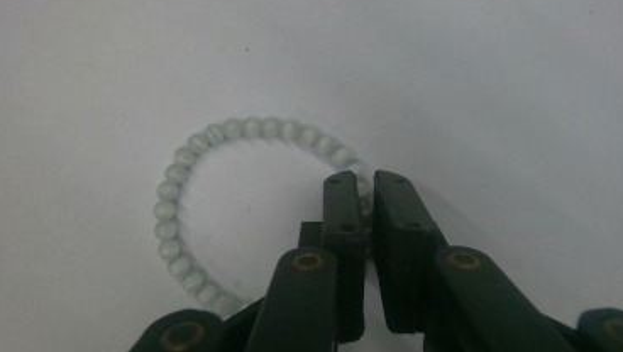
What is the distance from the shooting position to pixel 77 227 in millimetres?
112

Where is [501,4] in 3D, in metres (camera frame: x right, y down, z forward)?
(0.060, -0.055, 0.114)

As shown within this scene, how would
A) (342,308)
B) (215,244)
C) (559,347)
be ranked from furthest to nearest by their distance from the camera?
(215,244)
(342,308)
(559,347)

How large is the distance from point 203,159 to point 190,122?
0.012 m

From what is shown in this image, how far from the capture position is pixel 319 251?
0.241ft

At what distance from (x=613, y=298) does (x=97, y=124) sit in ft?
0.543

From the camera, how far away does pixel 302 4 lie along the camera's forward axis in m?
0.116

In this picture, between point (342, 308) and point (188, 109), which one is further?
point (188, 109)

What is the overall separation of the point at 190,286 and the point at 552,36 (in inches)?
5.34

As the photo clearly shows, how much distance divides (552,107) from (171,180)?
11.9 centimetres

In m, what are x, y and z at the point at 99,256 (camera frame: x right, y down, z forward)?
(-0.064, 0.024, 0.111)

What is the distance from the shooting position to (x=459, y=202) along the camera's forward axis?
0.360 ft

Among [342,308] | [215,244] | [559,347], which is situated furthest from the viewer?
[215,244]

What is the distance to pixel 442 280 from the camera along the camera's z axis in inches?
2.61

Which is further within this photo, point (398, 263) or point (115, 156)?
point (115, 156)

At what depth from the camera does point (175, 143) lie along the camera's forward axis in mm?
113

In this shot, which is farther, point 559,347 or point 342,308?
point 342,308

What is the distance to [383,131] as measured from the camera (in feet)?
0.368

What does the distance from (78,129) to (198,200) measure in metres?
0.043

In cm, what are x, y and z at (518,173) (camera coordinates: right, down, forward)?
(6.3, -0.1, 11.0)

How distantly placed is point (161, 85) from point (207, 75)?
0.014m

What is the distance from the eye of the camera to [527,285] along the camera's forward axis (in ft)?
0.352

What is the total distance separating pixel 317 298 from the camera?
2.39 inches
